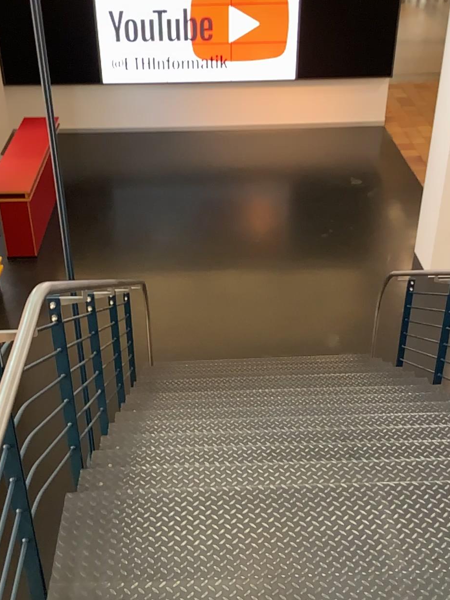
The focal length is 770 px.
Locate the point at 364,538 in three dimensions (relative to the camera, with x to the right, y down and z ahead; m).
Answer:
(0.47, 0.81, 2.67)

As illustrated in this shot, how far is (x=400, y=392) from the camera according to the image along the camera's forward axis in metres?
4.91

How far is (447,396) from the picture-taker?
15.9 feet

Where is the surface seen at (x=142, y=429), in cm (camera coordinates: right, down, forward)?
(-40, 63, 379)

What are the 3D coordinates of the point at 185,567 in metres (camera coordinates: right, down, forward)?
(-0.13, 0.87, 2.56)

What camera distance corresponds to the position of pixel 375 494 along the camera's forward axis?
114 inches

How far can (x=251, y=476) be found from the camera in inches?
120

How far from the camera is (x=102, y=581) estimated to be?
2.52 metres

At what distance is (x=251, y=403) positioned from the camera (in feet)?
14.5

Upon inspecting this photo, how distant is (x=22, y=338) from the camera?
189 centimetres

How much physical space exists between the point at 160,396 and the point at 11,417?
2211 millimetres

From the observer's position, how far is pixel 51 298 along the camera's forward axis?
9.39 ft

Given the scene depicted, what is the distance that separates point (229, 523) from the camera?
2726mm
